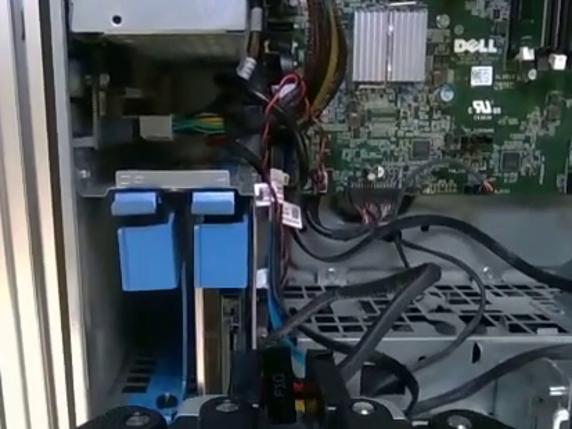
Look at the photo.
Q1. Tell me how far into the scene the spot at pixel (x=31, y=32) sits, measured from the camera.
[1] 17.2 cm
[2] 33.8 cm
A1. 2

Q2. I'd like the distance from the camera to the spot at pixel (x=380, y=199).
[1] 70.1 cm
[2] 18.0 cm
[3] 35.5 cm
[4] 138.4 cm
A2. 3

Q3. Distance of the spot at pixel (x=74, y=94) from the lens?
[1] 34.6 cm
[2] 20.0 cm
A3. 2

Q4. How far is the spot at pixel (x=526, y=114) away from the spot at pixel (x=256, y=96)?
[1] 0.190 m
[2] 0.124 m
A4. 1

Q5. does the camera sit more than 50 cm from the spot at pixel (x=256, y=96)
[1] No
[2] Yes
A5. 1

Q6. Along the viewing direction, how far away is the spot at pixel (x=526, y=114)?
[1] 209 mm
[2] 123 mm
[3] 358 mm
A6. 3

